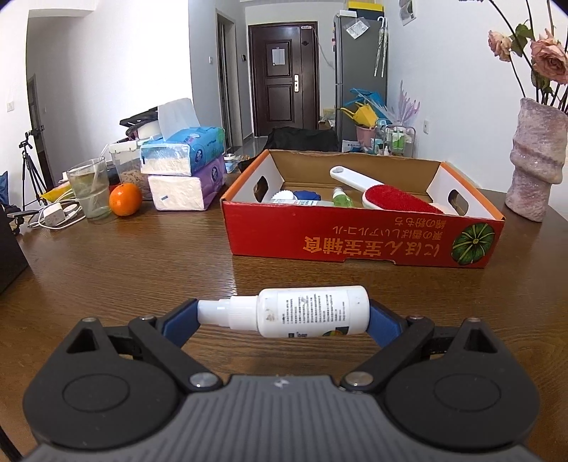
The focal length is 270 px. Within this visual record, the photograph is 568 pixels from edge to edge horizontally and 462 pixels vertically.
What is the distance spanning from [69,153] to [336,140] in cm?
368.3

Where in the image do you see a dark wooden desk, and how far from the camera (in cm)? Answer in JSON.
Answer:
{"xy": [117, 263], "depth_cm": 30.5}

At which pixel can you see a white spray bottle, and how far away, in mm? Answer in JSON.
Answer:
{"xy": [302, 312], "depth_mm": 131}

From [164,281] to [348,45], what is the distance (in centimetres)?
300.1

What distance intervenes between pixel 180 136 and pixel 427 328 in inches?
16.40

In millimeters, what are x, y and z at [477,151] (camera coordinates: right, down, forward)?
(896, -390, 934)

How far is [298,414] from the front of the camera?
4.7 cm

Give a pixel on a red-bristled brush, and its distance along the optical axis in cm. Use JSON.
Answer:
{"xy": [398, 199], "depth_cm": 31.6}

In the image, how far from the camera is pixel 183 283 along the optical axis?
0.27 m

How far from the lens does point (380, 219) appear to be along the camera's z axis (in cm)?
25.3

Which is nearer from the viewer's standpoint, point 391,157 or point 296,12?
point 391,157

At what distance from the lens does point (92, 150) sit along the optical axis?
2709mm

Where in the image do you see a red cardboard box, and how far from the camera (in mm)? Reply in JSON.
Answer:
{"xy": [362, 242], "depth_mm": 273}

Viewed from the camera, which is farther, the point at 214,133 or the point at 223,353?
the point at 214,133

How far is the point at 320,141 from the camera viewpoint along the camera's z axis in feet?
5.15

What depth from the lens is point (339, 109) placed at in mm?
2613

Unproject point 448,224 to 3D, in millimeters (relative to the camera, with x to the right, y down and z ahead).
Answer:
(175, -13, 242)

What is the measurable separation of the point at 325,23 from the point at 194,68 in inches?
105.41

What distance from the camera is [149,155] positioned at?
37.7 centimetres

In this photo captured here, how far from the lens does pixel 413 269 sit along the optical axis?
27.7 centimetres

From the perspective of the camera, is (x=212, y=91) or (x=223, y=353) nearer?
(x=223, y=353)
